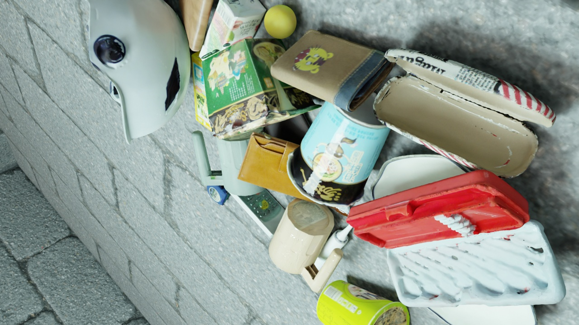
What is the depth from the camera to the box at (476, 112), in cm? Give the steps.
Edge pixels: (386, 52), (551, 126)
Physical span across the line of sight ≈ 17.1 cm
Span in the image = √((551 - 386)² + (126 - 52)²) = 181 px
Focal length ≈ 420 px
Distance = focal length × physical span / span in the image = 420 × 17.1 / 181 = 39.7 cm
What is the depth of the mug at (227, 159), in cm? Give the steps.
Edge pixels: (192, 133), (263, 189)
Physical span across the line of sight ≈ 15.2 cm
Span in the image = √((263 - 192)² + (189 - 133)²) = 90 px
Distance = focal length × physical span / span in the image = 420 × 15.2 / 90 = 70.9 cm
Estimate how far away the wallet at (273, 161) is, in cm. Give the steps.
Edge pixels: (237, 178), (312, 201)
Physical span across the line of sight ≈ 11.6 cm
Span in the image = √((312 - 237)² + (201 - 178)²) = 78 px
Distance = focal length × physical span / span in the image = 420 × 11.6 / 78 = 62.5 cm
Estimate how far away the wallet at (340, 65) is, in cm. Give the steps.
Edge pixels: (289, 47), (378, 86)
Physical span across the line of sight ≈ 10.9 cm
Span in the image = √((378 - 289)² + (86 - 47)²) = 97 px
Distance = focal length × physical span / span in the image = 420 × 10.9 / 97 = 47.2 cm
